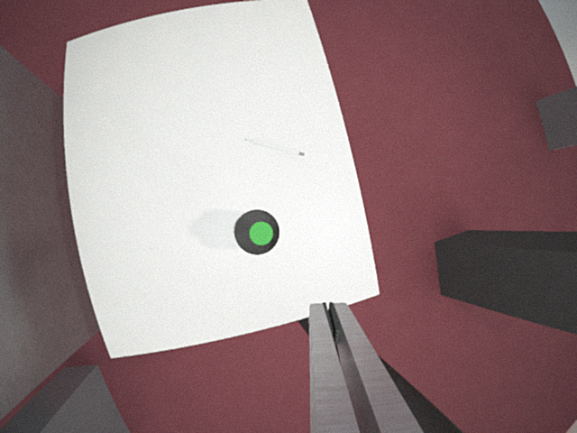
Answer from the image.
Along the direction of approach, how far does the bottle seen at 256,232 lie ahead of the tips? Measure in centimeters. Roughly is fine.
26

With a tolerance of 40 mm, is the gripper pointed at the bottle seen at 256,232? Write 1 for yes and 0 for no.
0

